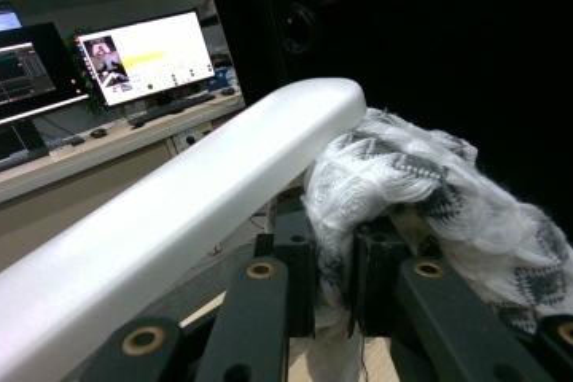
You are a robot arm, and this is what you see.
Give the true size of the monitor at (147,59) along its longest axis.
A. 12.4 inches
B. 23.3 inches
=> B
